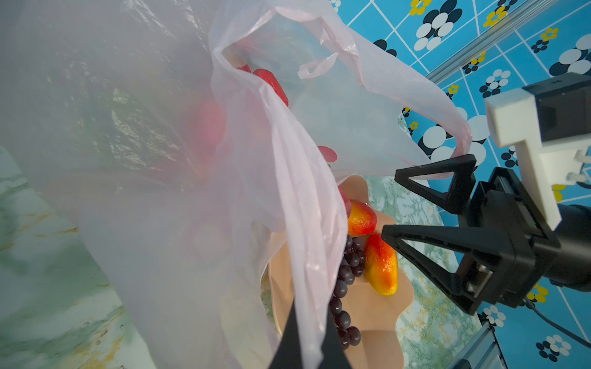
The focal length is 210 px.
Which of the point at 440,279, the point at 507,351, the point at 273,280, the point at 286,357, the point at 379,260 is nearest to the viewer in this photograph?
the point at 286,357

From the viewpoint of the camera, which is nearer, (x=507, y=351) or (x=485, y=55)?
(x=507, y=351)

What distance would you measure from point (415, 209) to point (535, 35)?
1.877 ft

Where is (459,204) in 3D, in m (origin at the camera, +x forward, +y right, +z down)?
(0.232, 0.169, 0.035)

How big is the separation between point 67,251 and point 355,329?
30.0cm

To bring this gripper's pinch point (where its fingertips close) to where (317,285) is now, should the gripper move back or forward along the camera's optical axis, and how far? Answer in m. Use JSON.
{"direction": "back", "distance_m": 0.020}

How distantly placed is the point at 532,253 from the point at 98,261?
1.045 feet

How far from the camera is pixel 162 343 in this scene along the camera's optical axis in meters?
0.177

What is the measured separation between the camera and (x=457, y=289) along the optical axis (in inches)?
6.10

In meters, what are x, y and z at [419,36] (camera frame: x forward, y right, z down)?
(0.622, 0.333, -0.381)

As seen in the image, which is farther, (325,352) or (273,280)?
(273,280)

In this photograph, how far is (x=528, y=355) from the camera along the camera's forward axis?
526mm

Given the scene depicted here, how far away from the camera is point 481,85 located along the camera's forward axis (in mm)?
661

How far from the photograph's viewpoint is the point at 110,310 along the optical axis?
6.82 inches

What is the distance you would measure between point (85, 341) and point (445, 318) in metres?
0.597

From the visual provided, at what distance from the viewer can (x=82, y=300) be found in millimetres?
167

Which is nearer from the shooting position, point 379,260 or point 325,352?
point 325,352

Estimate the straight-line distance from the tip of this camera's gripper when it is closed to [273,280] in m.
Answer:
0.137

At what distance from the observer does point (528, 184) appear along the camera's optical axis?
15.4 cm

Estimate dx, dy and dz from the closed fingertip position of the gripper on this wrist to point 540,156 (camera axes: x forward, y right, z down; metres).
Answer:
(0.040, 0.152, -0.060)

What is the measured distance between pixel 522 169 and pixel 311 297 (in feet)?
0.596

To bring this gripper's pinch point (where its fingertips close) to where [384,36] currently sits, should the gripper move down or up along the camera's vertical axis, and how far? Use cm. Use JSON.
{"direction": "up", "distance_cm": 42.1}

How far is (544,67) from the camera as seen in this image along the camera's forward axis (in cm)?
55.9

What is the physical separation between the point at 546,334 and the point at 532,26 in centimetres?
77.1

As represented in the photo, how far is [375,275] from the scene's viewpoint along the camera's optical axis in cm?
30.4

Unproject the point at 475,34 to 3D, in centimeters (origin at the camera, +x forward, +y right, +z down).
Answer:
(64.2, 51.9, -40.0)

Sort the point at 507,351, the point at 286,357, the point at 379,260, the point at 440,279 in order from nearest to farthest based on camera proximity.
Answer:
the point at 286,357
the point at 440,279
the point at 379,260
the point at 507,351
